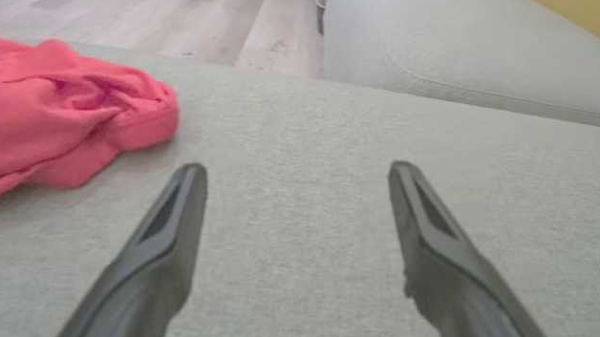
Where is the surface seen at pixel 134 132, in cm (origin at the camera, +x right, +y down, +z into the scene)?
(-9.3, -2.0, 25.8)

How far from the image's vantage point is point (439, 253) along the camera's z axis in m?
0.081

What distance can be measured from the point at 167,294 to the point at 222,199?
17.2 cm

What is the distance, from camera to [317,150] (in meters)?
0.309

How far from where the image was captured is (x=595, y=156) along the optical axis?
381 mm

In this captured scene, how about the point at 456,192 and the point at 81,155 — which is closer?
the point at 81,155

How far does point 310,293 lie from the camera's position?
210mm

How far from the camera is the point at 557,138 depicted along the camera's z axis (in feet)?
1.321

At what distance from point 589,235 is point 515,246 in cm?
5.8

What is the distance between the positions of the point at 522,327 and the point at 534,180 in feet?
0.942

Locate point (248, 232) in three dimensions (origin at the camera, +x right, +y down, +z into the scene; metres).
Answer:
(-0.026, 0.032, 0.234)

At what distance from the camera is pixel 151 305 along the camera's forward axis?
0.074 metres

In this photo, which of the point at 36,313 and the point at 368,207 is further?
the point at 368,207

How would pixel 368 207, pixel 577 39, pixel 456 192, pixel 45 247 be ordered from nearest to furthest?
1. pixel 45 247
2. pixel 368 207
3. pixel 456 192
4. pixel 577 39

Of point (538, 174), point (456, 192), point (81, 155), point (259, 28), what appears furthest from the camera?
point (259, 28)

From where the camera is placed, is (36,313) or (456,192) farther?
(456,192)

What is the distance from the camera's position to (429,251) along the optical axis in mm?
83

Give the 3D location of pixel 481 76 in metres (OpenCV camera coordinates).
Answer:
(0.247, -0.126, 0.634)

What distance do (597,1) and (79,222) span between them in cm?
130.1

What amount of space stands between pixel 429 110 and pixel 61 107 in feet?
0.978

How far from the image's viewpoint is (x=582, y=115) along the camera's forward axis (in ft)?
2.063

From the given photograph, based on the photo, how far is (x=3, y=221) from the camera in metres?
0.215
